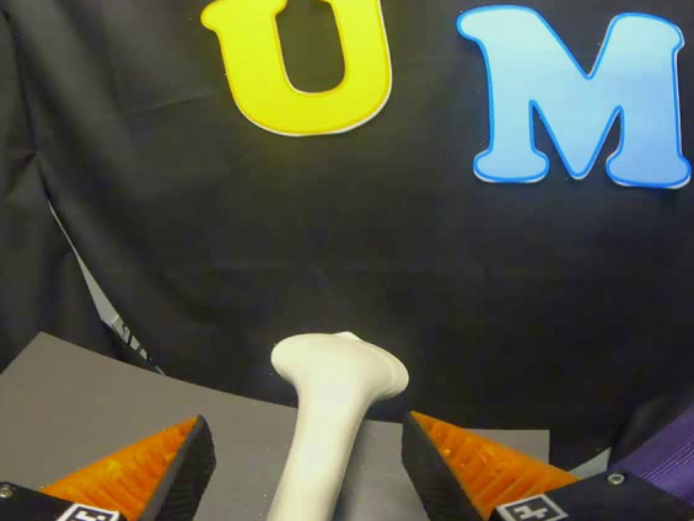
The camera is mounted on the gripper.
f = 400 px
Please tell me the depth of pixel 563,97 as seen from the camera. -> Approximately 47.8 cm
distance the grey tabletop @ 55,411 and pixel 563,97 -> Approximately 77.0 cm
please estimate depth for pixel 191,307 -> Approximately 86.4 cm
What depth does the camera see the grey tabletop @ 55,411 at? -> Approximately 30.1 cm
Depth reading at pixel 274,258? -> Approximately 75.4 cm
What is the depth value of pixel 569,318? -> Approximately 66.3 cm
